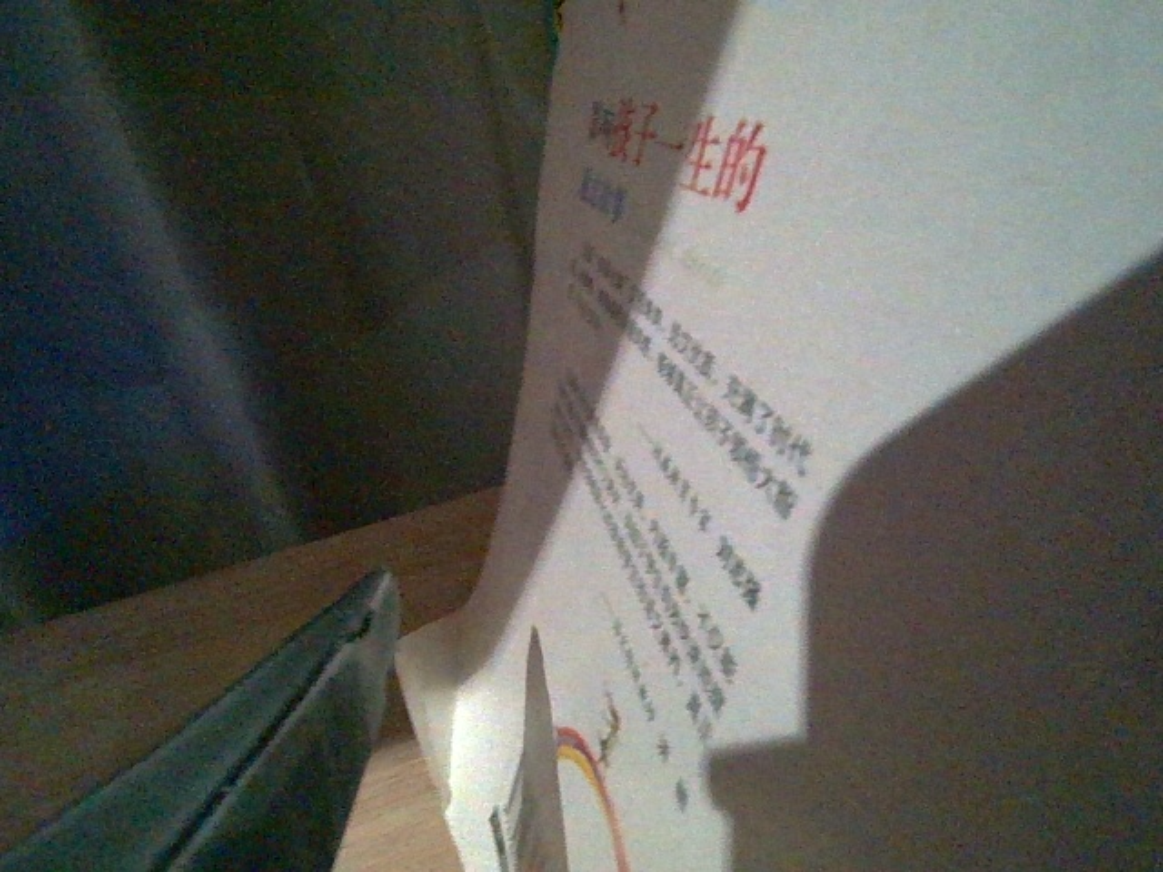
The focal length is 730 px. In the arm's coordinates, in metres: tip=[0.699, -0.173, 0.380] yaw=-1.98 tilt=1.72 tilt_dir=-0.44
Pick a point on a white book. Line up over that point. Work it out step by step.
White book: pixel (800, 364)
Spot straight below the gripper: (644, 599)
Error right in the picture ≈ 0.020 m
Error up in the picture ≈ -0.018 m (measured parallel to the ground, though from here the point appears above the landing spot)
Picture right, in the arm's axes = (cos(yaw), sin(yaw)) = (cos(-1.98), sin(-1.98)) = (-0.398, -0.917)
Picture up, in the arm's axes = (-sin(yaw), cos(yaw)) = (0.917, -0.398)
Move = error right × picture right + error up × picture up = 0.020 × (-0.398, -0.917) + (-0.018) × (0.917, -0.398) = (-0.024, -0.011) m
Goal = tip + move = (0.699, -0.173) + (-0.024, -0.011) = (0.675, -0.184) m
Length of the move = √((-0.024)² + (-0.011)²) = 0.026 m
Lined up before the move (within 0.02 m)? 0.026 ≥ 0.02, so no
